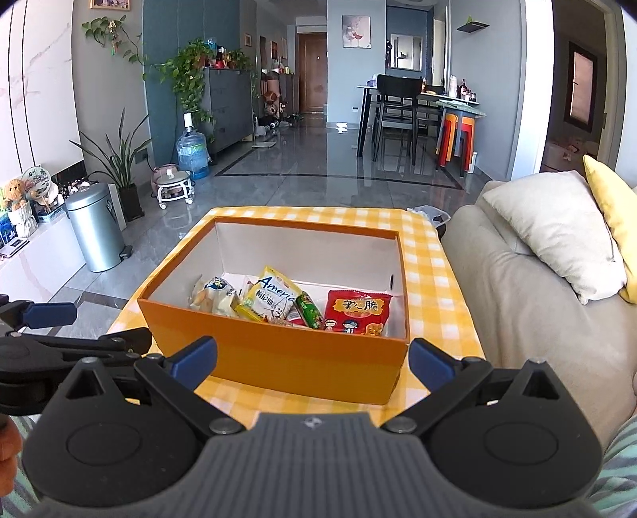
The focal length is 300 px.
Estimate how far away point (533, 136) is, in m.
1.617
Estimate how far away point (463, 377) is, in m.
0.075
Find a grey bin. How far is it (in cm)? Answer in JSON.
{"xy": [89, 207], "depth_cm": 104.9}
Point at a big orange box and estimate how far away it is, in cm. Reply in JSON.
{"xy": [323, 258], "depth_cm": 46.5}
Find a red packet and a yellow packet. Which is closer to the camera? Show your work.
Red packet: pixel (352, 312), depth: about 36.7 cm
Yellow packet: pixel (270, 299), depth: about 40.4 cm
Comparison: 36.7 < 40.4
Closer: red packet
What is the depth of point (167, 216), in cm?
172.4
